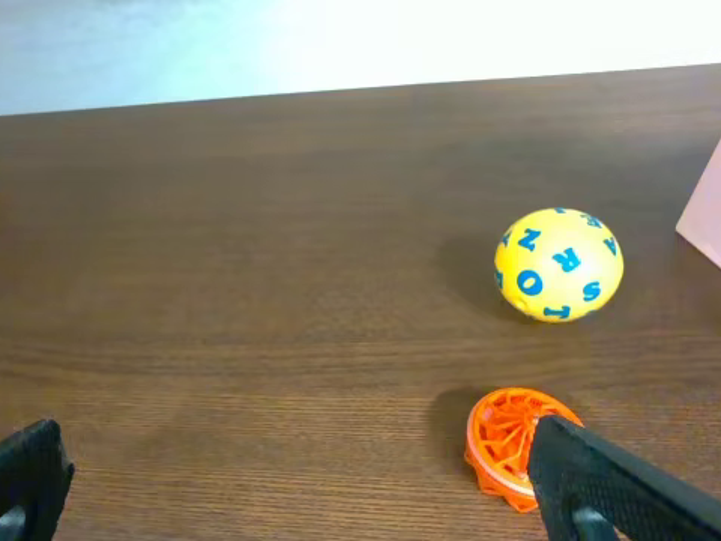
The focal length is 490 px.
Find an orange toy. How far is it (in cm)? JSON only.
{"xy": [509, 408], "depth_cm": 22.7}
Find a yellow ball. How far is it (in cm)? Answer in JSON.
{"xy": [558, 253], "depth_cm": 25.3}
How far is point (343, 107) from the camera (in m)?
0.549
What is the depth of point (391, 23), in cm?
53.4
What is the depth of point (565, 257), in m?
0.252
